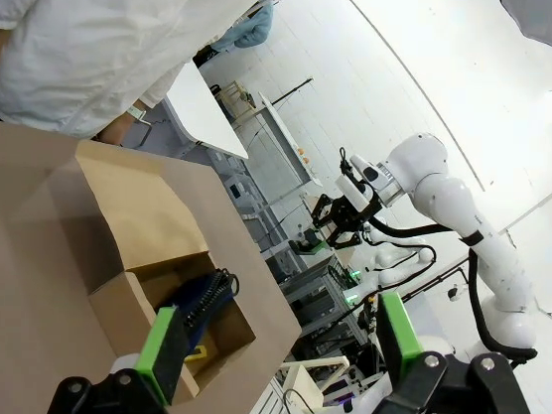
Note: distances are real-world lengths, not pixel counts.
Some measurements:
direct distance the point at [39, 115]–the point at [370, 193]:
24.8 in.
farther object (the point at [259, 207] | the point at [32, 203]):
The point at [259, 207].
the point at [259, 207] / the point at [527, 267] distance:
133.8 in.
